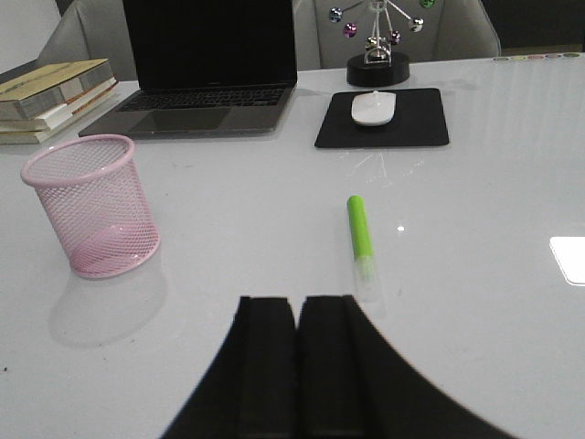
The camera is separated from the pink holder seen at (92, 204) by 14.2 inches.
Seen from the camera, the spot at (145, 100) lies further off than the lime green marker seen at (361, 231) by about 15.6 inches.
The spot at (379, 78) sits 29.2 inches from the camera.
The vector from the pink holder seen at (92, 204) to the spot at (279, 195) has a length of 7.6 inches.
Taking depth into account, the spot at (63, 282) and the lime green marker seen at (361, 231) are 10.5 inches apart.
The photo places the spot at (53, 81) at a depth of 28.7 inches.
